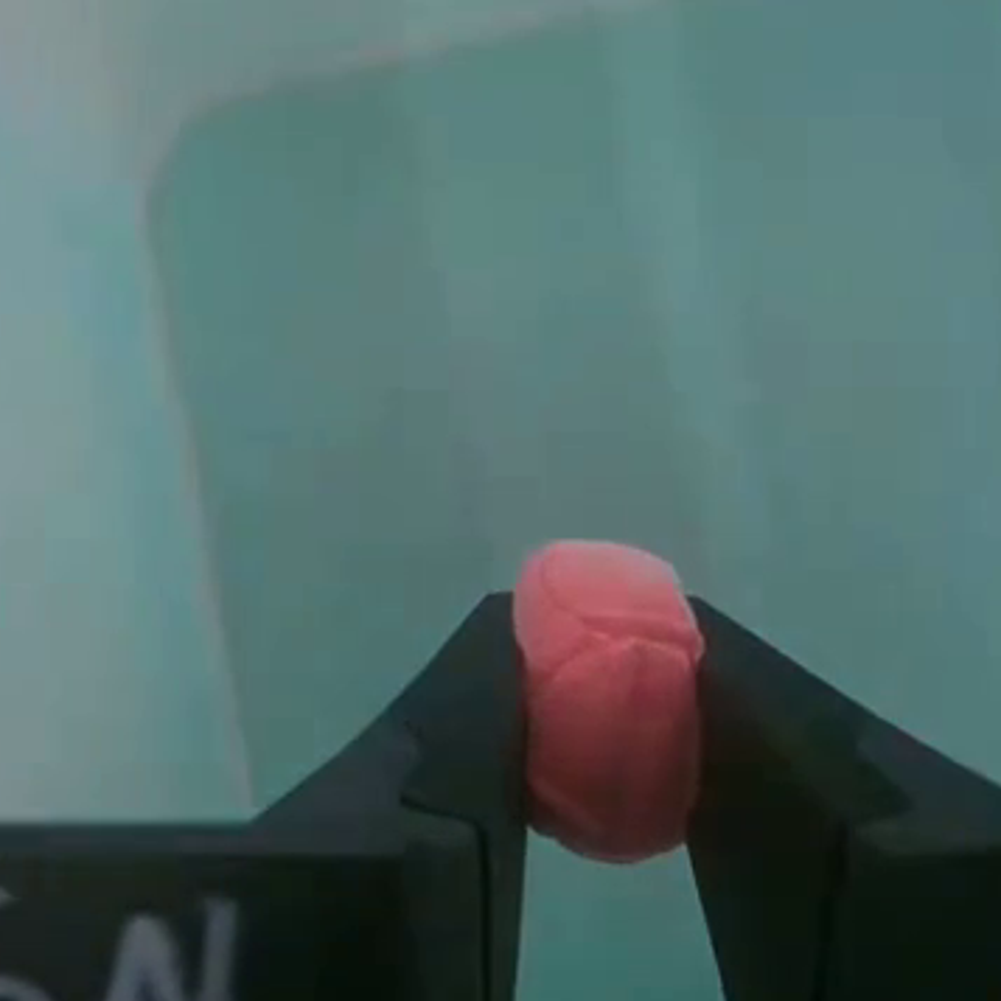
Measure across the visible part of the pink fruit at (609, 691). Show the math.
Physical size ≈ 3.3 cm
Endpoints: (609, 545), (609, 859)
Size in pixels = 859 − 545 = 314 px
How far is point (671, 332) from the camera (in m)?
0.15
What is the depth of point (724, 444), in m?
0.14
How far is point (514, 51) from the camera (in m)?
0.15
